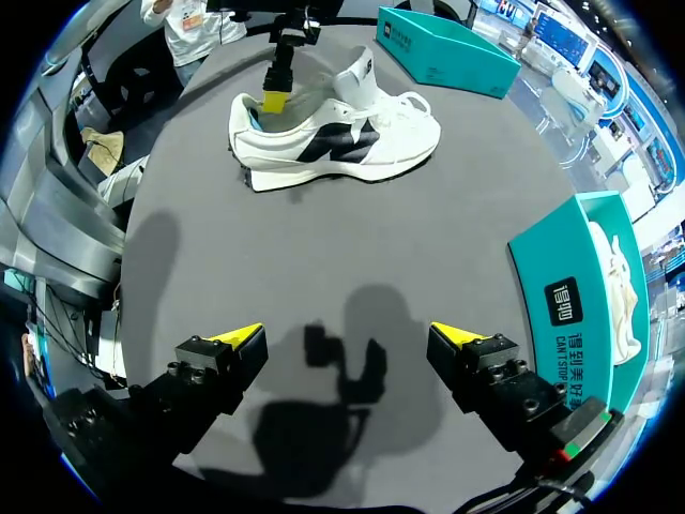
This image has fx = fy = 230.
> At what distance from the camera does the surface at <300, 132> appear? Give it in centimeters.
21 cm, roughly.
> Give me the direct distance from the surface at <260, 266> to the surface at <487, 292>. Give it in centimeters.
It's about 28 cm.
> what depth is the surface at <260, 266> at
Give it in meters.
I'd estimate 0.25 m.
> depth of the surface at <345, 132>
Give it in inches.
Around 9 in.
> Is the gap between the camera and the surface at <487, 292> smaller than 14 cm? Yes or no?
no
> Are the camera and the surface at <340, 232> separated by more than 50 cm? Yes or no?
no
